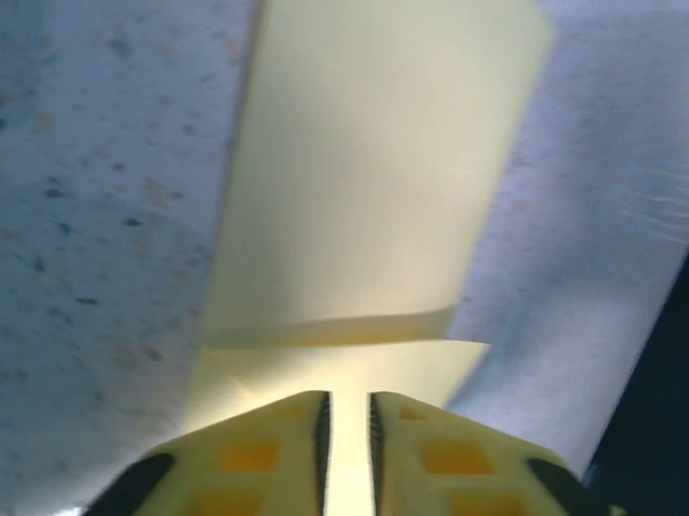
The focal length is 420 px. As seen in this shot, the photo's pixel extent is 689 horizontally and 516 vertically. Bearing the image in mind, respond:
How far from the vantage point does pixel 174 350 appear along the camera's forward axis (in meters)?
0.084

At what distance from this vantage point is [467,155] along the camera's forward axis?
0.130 meters

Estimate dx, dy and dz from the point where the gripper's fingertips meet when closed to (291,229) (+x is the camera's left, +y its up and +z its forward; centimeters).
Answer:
(1.3, 4.0, 0.1)

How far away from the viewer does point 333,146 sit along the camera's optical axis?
9.3 cm

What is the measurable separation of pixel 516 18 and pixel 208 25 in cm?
9.7

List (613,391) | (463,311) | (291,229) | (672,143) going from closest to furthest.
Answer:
1. (291,229)
2. (463,311)
3. (672,143)
4. (613,391)

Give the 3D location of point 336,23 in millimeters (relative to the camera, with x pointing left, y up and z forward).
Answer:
(2, 47, 84)

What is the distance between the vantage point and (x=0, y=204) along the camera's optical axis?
2.28 inches

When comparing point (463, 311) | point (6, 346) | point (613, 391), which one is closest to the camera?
point (6, 346)

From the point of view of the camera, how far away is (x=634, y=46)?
19.1 centimetres

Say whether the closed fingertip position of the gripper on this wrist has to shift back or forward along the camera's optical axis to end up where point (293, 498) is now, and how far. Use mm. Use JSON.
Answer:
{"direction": "back", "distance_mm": 38}

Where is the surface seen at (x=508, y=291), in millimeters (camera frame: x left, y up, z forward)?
(-74, -15, 187)

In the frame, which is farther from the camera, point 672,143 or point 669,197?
point 669,197

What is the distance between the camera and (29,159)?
0.058 meters

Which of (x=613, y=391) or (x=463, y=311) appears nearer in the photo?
(x=463, y=311)

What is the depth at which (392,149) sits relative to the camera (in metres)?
0.107

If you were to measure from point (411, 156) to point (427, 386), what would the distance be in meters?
0.095

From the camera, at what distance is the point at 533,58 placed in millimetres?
137

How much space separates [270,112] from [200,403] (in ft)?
0.211

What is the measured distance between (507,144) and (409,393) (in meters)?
0.097

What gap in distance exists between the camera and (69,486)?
0.257 feet

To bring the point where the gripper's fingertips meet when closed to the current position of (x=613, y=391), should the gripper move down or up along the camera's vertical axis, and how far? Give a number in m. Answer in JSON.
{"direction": "down", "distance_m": 0.132}

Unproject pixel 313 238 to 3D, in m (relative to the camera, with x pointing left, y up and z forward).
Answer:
(0.007, 0.005, 0.099)

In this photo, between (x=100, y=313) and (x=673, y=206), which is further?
(x=673, y=206)

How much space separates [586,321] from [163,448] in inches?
12.36

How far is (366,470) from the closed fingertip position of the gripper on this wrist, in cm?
7.6

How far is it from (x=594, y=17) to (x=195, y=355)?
0.592 ft
